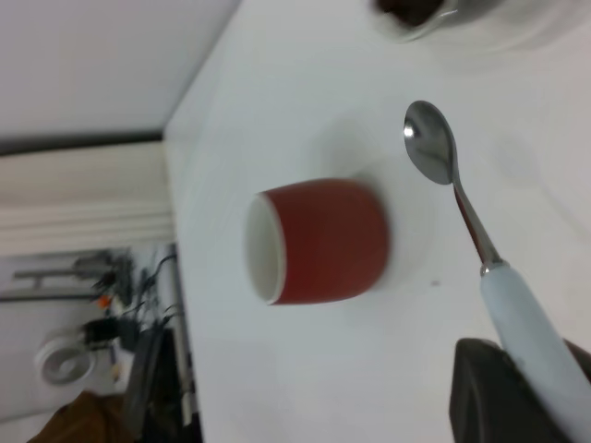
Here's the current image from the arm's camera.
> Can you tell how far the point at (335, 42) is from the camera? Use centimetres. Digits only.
45.5
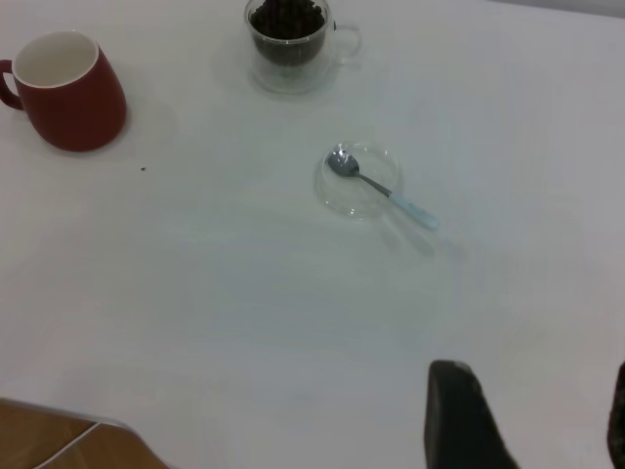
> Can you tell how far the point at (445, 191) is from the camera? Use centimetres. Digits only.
56.6
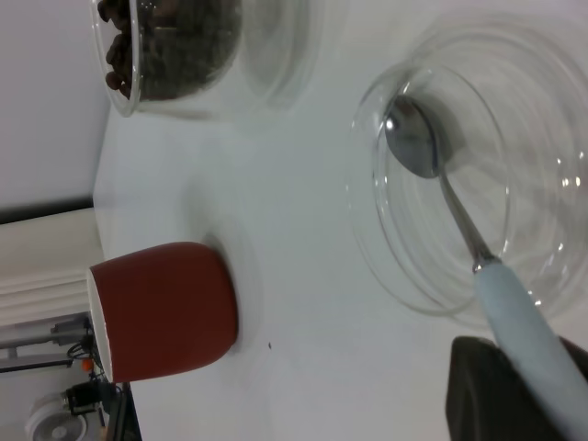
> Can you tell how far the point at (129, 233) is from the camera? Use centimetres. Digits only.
71.6
